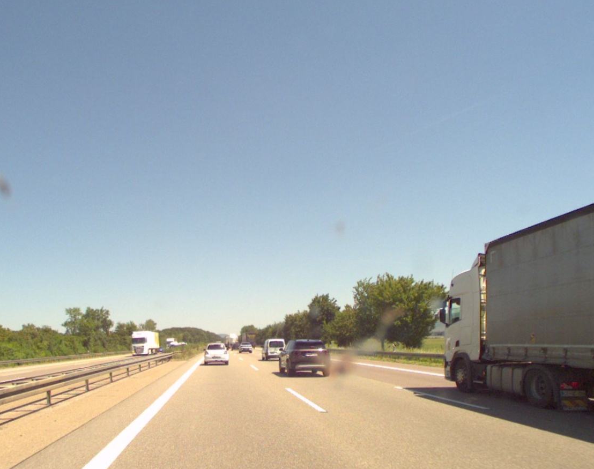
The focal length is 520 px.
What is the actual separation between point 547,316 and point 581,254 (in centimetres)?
157

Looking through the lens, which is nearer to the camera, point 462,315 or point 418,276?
point 462,315

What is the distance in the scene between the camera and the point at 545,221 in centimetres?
1258

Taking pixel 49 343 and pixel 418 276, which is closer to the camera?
pixel 418 276

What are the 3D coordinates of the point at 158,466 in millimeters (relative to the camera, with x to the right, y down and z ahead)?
(-1714, 2812, 5891)

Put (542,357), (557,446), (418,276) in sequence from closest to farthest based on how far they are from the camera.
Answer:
(557,446), (542,357), (418,276)

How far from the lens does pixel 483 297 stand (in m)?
15.2

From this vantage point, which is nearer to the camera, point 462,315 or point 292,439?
point 292,439

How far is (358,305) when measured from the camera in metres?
65.0

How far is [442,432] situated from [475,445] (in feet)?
3.50

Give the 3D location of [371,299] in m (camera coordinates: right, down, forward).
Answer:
(8.14, 7.60, 61.35)

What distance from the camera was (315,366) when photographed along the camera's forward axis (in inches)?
838

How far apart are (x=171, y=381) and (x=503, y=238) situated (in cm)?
1292

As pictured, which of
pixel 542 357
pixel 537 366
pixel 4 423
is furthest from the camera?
pixel 537 366

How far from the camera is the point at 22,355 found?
58191 mm

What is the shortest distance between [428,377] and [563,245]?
11.4 metres

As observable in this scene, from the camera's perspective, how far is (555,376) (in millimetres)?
11782

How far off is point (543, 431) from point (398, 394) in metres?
6.29

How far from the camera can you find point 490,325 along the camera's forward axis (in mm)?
14557

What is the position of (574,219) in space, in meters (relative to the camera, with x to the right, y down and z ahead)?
(5.42, -0.16, 11.76)

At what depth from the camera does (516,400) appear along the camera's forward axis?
45.0ft

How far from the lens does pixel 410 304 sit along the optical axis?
52195 mm

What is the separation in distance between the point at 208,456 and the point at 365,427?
3584 mm
